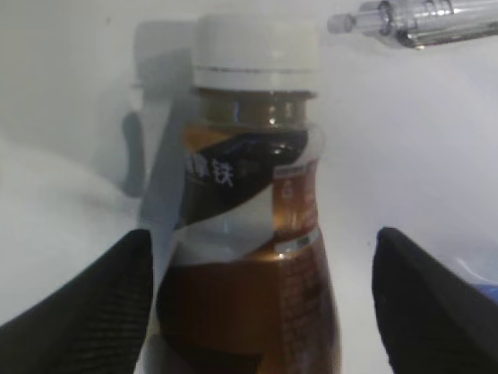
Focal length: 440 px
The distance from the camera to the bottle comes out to 10.4 centimetres.
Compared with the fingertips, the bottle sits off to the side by 0.4 centimetres to the left.
